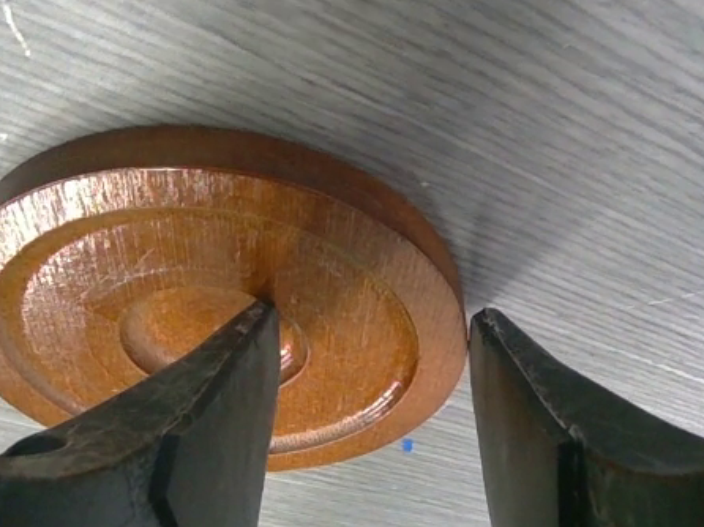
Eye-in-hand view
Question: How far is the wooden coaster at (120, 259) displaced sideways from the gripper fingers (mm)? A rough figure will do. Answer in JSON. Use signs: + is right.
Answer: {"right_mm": -48}

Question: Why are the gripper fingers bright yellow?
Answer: The gripper fingers aren't yellow; they are dark grey or black.

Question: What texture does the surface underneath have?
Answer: It has a streaky, wood-grain pattern in grey.

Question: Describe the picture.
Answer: Two dark gripper fingers are positioned around the edge of a glossy brown, rounded wooden object with recessed rings, on a grey wood-grain surface.

